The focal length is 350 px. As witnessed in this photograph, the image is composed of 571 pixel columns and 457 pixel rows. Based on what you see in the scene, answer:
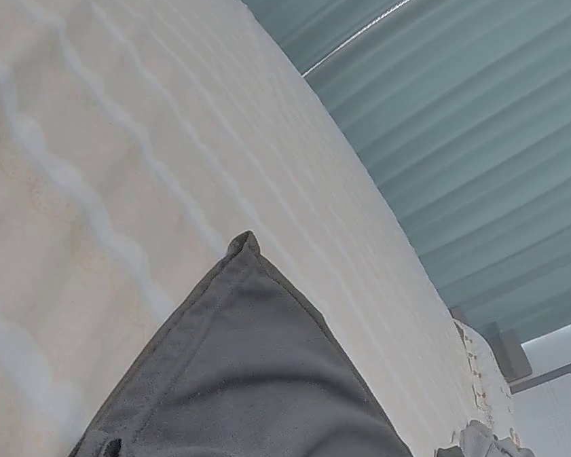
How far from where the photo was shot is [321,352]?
0.851 ft

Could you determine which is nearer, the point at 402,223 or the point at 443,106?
the point at 443,106

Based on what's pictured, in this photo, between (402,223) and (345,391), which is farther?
(402,223)

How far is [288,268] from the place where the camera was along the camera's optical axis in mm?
312

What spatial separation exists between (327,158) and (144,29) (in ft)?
1.499

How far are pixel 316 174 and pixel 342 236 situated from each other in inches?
4.71

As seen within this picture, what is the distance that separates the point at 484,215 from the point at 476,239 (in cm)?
11.9

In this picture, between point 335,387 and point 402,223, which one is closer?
point 335,387

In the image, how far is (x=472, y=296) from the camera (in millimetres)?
1731

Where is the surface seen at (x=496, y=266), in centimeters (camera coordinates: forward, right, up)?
(164.9, 104.2, -14.3)

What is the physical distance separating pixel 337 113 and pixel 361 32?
35.9 centimetres

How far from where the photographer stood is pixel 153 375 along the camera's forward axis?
13.5 centimetres

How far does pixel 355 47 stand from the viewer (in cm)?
148.8

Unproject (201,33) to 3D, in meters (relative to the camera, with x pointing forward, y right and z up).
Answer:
(0.504, -0.114, 0.296)

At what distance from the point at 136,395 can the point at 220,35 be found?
63.5 centimetres

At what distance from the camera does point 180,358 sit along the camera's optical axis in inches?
5.95

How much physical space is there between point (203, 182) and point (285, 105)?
1.501 feet

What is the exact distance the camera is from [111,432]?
0.101 meters

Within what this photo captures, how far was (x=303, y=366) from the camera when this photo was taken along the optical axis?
0.226 m

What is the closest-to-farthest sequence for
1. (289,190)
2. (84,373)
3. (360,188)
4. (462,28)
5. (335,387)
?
(84,373)
(335,387)
(289,190)
(360,188)
(462,28)

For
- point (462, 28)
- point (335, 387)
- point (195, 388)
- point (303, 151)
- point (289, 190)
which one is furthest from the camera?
point (462, 28)

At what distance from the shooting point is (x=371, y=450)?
0.257m

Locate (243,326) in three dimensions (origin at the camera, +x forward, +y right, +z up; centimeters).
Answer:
(20.4, -2.4, -5.8)
